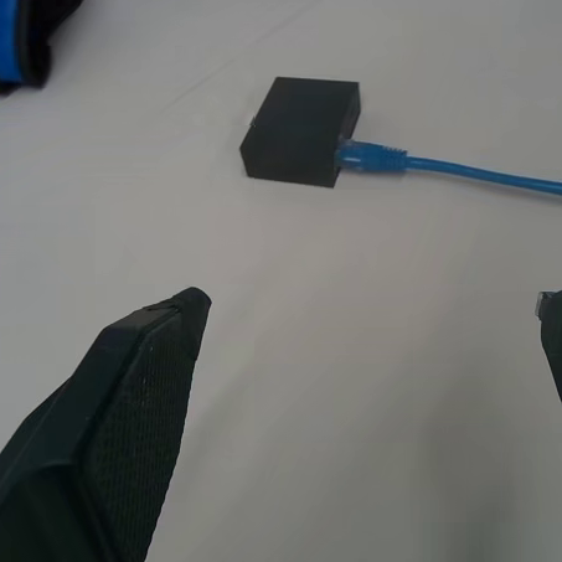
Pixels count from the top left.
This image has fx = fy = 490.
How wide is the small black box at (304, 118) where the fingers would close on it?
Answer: 4.4 cm
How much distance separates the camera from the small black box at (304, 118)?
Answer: 21.7 cm
